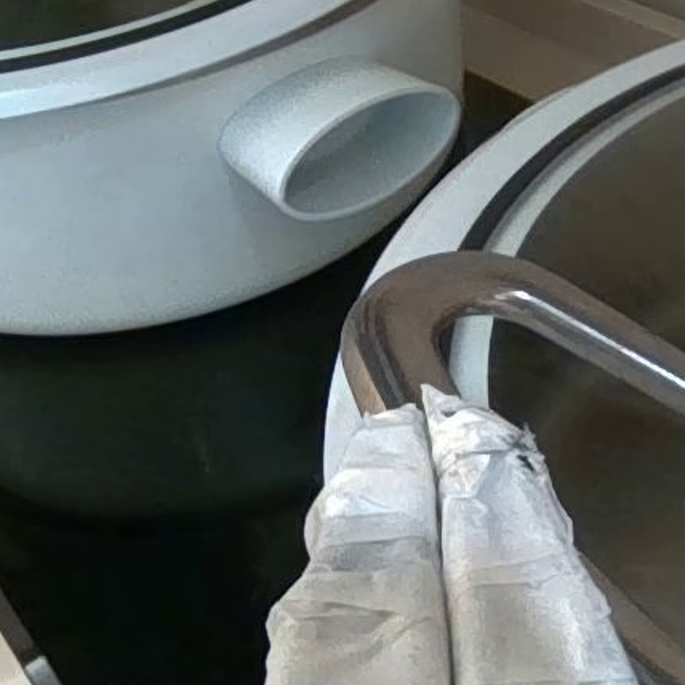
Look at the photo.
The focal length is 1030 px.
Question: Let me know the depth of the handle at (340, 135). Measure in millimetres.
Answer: Approximately 348 millimetres.

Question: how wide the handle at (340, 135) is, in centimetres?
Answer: Just about 5.1 centimetres.

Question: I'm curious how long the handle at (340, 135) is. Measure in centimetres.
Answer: 7.5 centimetres or so.

